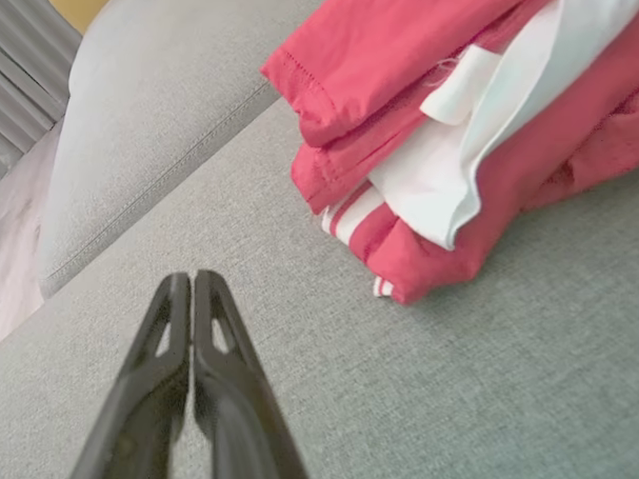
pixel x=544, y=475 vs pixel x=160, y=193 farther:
pixel x=160, y=193
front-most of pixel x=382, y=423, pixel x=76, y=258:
pixel x=382, y=423
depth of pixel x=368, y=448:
17.0 cm
